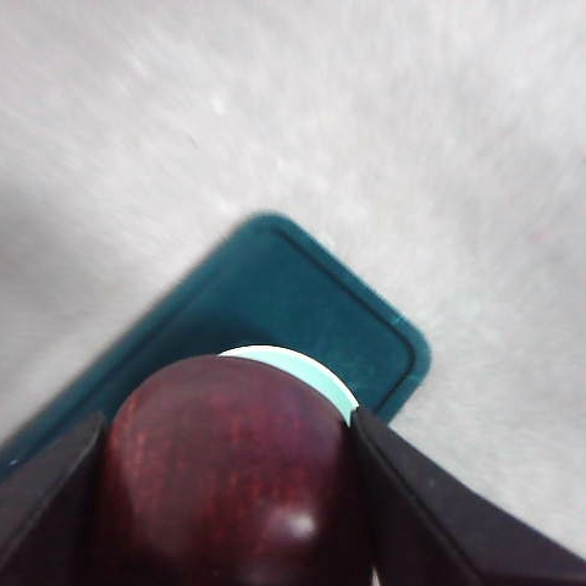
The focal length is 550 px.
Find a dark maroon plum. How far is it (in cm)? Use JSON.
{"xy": [235, 477], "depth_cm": 8.8}
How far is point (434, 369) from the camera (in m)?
0.382
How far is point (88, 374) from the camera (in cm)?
35.1
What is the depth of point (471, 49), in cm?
48.2
